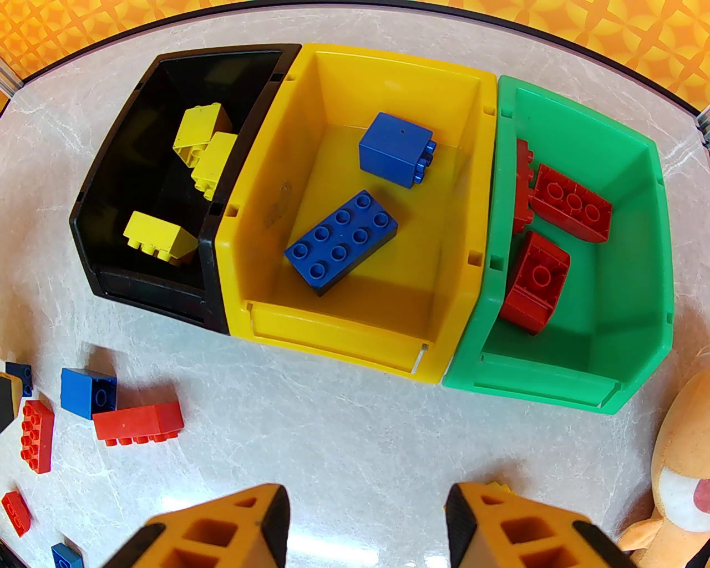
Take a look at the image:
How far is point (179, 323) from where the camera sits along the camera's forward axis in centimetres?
23.9

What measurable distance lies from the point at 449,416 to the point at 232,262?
6.12 inches

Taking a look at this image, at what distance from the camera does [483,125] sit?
0.169 m

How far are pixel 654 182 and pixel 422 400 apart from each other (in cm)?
20.6

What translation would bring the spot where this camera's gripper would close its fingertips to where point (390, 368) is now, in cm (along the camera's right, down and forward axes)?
(1.4, -1.6, 10.4)

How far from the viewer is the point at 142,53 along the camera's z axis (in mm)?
299

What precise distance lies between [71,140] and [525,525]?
48.0 cm

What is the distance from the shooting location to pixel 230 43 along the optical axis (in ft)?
0.942

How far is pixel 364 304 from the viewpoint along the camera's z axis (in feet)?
0.757

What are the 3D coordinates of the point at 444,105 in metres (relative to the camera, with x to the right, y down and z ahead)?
(0.054, -0.127, 0.207)

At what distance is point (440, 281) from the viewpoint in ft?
0.679

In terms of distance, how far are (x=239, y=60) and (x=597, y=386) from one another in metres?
0.301

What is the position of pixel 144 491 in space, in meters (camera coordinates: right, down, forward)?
(-0.163, 0.141, 0.219)

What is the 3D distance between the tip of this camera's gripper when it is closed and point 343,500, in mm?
146

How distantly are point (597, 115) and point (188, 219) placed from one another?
29.0 cm

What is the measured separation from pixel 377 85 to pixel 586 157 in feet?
0.491

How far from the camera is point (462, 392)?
0.223 meters

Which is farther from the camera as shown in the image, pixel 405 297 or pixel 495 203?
pixel 405 297

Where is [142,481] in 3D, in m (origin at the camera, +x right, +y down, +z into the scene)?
(-0.163, 0.133, 0.220)

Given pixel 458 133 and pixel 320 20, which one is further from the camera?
pixel 320 20

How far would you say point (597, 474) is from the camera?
0.679ft

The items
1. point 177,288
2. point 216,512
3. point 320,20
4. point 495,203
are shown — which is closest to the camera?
point 216,512

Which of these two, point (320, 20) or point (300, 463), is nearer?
point (300, 463)

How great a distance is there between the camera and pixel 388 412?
8.78 inches

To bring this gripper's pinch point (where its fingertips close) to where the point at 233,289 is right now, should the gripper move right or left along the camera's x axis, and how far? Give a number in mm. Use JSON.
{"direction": "left", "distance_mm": 64}

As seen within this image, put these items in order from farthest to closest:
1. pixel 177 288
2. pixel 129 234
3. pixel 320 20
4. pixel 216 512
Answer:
pixel 320 20 → pixel 129 234 → pixel 177 288 → pixel 216 512

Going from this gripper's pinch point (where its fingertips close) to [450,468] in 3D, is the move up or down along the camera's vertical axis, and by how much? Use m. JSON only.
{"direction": "down", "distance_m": 0.054}
